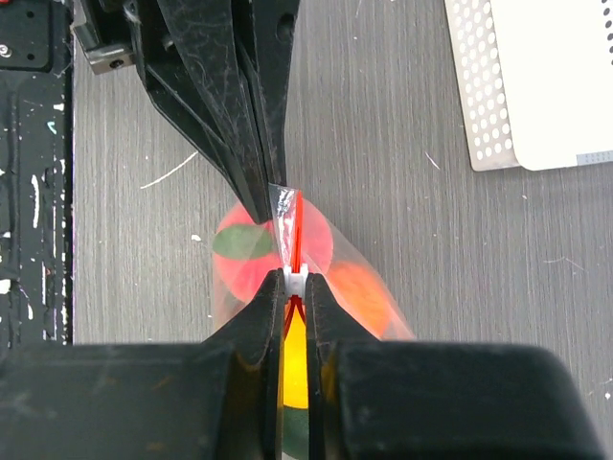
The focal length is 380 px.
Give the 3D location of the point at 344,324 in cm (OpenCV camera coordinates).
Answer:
(1.0, 2.2, 9.1)

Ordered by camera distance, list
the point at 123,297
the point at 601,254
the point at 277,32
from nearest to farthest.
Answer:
the point at 277,32
the point at 123,297
the point at 601,254

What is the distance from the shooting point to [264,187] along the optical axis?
0.157 m

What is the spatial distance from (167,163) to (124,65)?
0.743ft

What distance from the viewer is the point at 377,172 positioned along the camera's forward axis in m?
0.411

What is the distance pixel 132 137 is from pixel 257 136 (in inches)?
10.90

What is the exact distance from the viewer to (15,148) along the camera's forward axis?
352mm

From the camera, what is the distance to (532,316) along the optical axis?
43.8 cm

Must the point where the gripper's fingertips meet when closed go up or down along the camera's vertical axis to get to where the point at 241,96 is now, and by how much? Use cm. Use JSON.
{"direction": "up", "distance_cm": 6.6}

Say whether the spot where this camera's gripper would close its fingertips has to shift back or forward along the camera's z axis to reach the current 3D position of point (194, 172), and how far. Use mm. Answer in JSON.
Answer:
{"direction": "forward", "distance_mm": 230}

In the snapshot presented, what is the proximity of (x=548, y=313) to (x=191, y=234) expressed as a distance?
0.419m

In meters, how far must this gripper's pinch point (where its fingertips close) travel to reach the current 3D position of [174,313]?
0.263

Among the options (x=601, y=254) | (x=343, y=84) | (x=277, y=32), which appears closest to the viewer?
(x=277, y=32)

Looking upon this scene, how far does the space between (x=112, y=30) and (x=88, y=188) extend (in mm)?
254

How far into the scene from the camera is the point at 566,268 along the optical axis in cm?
44.7

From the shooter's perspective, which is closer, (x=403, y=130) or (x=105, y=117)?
(x=105, y=117)

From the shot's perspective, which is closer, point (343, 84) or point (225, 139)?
point (225, 139)

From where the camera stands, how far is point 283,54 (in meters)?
0.132

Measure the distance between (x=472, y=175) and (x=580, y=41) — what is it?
0.222 m

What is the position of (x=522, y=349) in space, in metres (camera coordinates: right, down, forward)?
(0.020, 0.010, 0.034)

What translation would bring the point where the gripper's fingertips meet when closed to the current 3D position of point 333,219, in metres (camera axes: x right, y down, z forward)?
(0.037, -0.033, 0.253)

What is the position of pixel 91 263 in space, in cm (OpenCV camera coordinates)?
(-20.3, 2.8, 36.1)

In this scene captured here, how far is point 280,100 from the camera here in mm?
141

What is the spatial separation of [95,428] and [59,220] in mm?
393

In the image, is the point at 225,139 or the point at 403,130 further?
the point at 403,130

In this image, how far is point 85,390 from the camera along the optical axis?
32 mm

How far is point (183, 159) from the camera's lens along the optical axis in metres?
0.378
